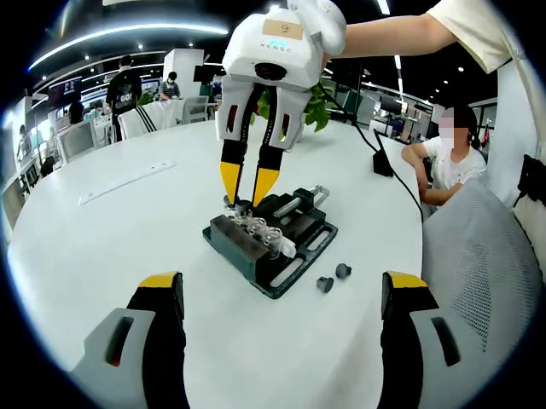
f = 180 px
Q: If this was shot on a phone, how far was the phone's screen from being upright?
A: About 34°.
